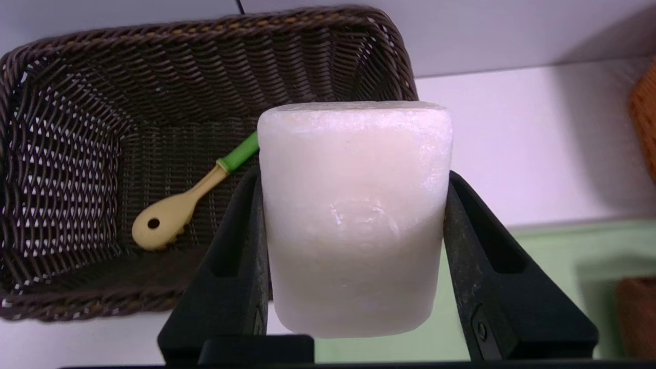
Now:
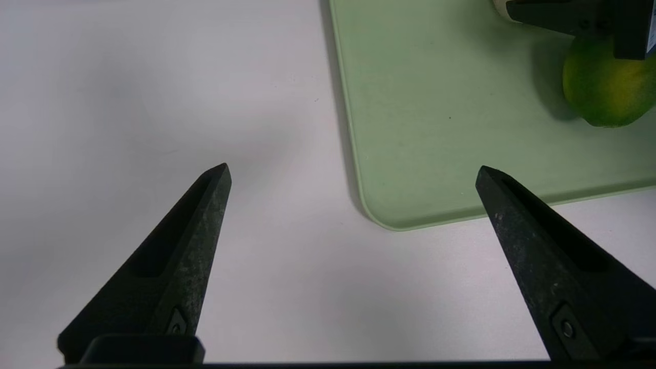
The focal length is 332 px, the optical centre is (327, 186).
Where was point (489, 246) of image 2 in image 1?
out of view
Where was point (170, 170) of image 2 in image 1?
out of view
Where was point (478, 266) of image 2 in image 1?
out of view
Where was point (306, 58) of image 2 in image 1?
out of view
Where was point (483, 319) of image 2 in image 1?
out of view
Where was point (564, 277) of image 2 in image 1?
on the gripper
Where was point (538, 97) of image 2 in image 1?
out of view
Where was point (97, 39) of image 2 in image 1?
[96, 354]
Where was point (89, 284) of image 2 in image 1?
out of view
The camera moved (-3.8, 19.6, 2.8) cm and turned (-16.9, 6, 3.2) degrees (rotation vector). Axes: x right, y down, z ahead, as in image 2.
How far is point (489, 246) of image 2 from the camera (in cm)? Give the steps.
Match in image 1: out of view, so can't triangulate
Depth by eye ≈ 28.7 cm
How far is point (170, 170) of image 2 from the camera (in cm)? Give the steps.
Match in image 1: out of view, so can't triangulate
Depth by eye ≈ 27.4 cm
